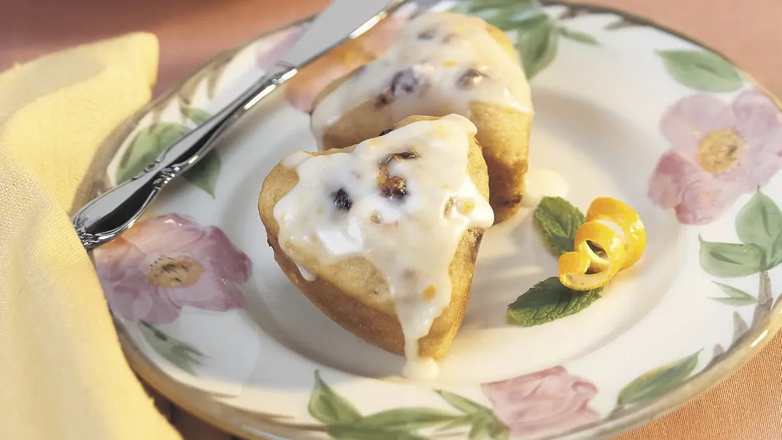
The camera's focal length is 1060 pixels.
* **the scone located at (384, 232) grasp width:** 69 mm
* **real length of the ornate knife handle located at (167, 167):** 90 mm
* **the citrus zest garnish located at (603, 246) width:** 20 mm
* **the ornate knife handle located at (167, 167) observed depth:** 352 mm
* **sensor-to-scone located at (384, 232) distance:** 299 mm
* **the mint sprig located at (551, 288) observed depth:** 327 mm
